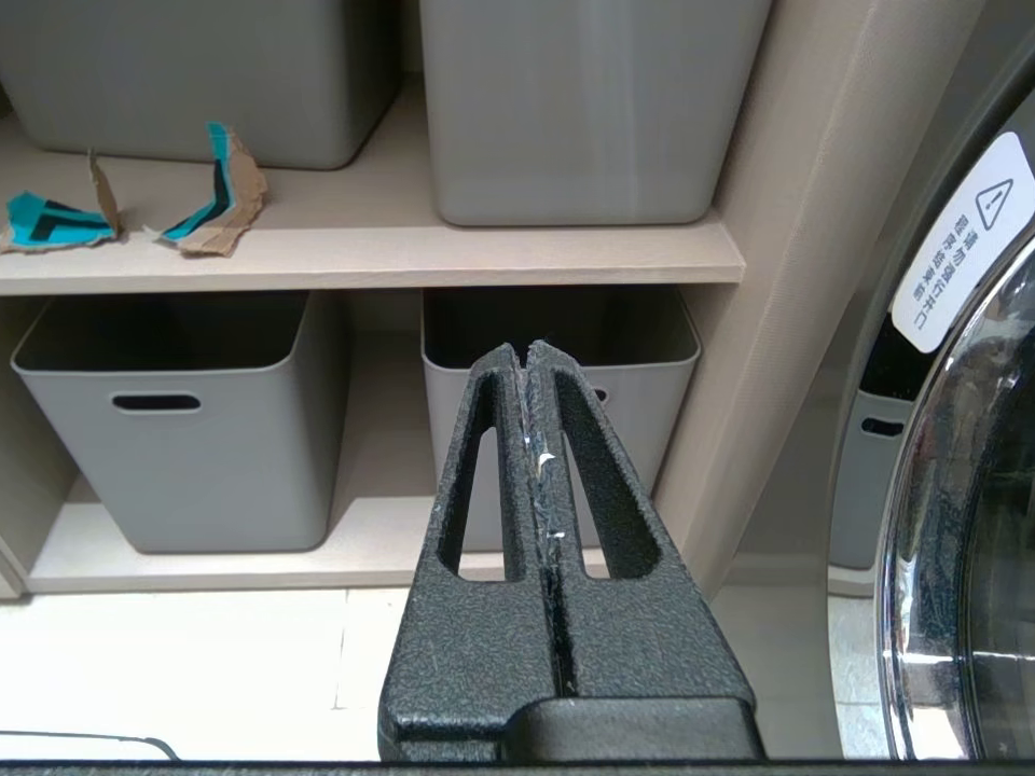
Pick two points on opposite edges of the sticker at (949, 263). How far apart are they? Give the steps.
Physical span ~ 9.8 cm
Opposite edges: (900, 332), (1025, 159)
Apparent span = sqrt((1025 - 900)**2 + (332 - 159)**2) = 213 px
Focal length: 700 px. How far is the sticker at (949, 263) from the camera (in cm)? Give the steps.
Distance = focal length * physical span / apparent span = 700 * 9.8 / 213 = 32.2 cm
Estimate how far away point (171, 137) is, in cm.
65.1
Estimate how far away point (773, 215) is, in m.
0.501
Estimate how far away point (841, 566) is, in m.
0.411
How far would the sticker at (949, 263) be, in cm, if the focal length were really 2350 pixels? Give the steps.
Distance = focal length * physical span / apparent span = 2350 * 9.8 / 213 = 108.1 cm
